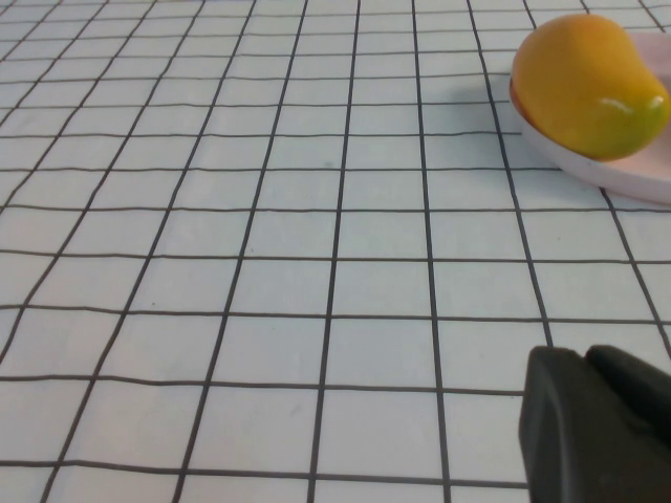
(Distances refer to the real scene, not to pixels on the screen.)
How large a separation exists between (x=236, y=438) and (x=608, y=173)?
0.766ft

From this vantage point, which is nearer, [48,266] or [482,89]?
[48,266]

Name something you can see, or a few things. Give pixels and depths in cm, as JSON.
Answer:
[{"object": "mango", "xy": [587, 85], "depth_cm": 33.1}]

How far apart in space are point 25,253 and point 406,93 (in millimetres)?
267

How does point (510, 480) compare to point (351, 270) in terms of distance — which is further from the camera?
point (351, 270)

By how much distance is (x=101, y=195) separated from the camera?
380 mm

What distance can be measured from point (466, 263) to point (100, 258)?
0.627 feet

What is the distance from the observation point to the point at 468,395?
26.0 centimetres

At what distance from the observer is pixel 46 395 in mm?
272

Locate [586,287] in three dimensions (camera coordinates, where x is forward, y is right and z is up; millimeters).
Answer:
(300, 120, -13)

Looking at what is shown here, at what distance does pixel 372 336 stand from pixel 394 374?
0.023 meters

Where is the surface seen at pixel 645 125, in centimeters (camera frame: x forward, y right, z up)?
(32.0, 15.7, 6.8)

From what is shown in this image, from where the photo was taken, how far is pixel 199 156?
0.406 meters

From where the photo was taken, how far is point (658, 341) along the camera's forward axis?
275 millimetres

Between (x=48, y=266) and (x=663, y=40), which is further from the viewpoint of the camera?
(x=663, y=40)

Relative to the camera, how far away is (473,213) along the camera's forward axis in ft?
1.136

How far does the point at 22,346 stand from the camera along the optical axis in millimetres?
294

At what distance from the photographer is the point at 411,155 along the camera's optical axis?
392 millimetres
